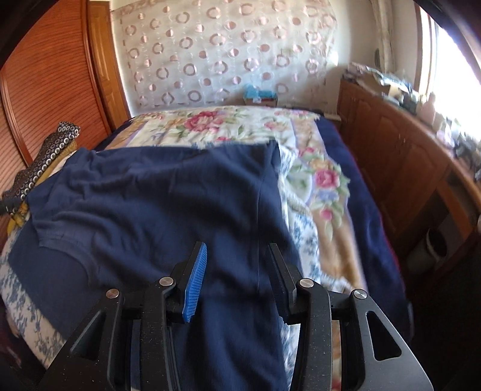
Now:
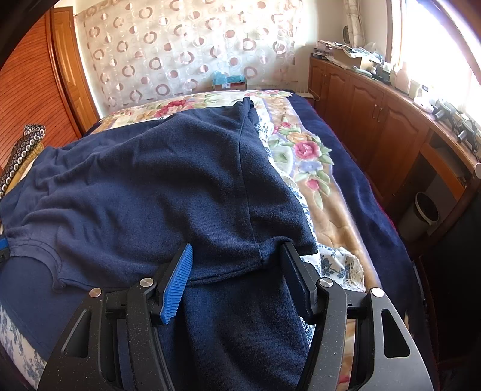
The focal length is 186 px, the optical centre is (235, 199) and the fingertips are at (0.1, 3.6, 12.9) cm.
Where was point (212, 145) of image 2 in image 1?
[238, 189]
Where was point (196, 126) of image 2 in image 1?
[226, 168]
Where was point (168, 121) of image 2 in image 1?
[202, 157]
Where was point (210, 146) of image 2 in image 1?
[236, 190]
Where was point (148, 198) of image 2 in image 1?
[181, 224]
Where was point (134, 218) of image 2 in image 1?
[168, 241]
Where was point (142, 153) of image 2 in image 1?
[178, 184]
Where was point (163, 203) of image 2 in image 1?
[193, 232]
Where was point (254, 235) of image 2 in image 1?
[259, 269]
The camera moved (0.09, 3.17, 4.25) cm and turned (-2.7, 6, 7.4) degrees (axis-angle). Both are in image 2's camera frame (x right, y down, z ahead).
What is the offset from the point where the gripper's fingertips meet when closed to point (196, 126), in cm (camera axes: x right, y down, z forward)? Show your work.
In image 1: (226, 168)
Lens distortion: too large to triangulate
Depth ≈ 16.6 cm
Right of the camera ≈ -3.7 cm
Down from the camera ≈ -7.0 cm
Offset = (right, down, depth) - fingertips = (-3.7, -7.0, 16.6) - (0.1, 3.6, 12.9) = (-3.8, -10.6, 3.7) cm
Between the fingers? no
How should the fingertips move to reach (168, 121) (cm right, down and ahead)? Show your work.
In image 1: (202, 157)
Lens distortion: too large to triangulate
Depth ≈ 18.4 cm
Right of the camera ≈ -7.4 cm
Down from the camera ≈ -8.7 cm
Offset = (right, down, depth) - fingertips = (-7.4, -8.7, 18.4) - (0.1, 3.6, 12.9) = (-7.5, -12.3, 5.5) cm
Between the fingers? no
